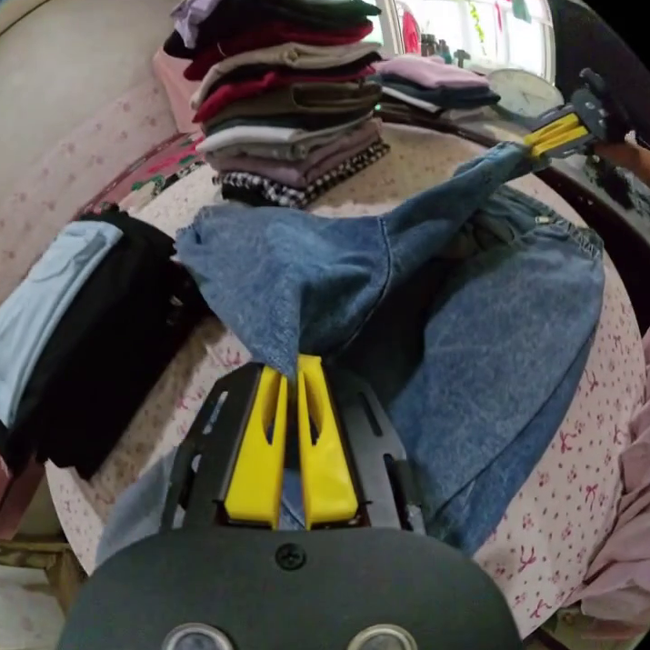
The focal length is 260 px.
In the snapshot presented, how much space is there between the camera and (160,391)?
348mm

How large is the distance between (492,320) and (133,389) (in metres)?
0.525

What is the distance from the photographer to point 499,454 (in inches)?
8.51

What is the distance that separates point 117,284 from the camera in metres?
0.262

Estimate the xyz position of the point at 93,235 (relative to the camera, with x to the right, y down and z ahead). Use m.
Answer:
(-0.308, -0.136, 0.248)

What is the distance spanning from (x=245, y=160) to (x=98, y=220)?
352mm

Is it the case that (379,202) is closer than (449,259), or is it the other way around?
(449,259)

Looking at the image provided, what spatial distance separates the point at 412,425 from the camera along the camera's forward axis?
269 mm

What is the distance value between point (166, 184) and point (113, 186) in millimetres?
1329

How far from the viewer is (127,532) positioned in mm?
167

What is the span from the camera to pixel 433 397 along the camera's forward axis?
255 mm

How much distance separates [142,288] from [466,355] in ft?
1.385

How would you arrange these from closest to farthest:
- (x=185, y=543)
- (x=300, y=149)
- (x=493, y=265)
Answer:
(x=185, y=543) → (x=493, y=265) → (x=300, y=149)

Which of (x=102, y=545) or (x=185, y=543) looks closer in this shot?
(x=185, y=543)

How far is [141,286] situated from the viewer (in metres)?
0.291

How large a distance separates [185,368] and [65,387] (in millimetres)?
189

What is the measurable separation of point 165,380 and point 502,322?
502 millimetres

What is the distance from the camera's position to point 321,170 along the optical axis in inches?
20.18

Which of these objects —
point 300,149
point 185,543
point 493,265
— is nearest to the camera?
point 185,543

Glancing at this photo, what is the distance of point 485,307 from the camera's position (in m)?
0.303

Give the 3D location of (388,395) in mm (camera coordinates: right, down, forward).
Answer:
(77, 81, 291)

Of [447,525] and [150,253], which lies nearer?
[447,525]

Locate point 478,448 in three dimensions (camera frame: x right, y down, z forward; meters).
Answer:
(0.167, 0.123, 0.224)
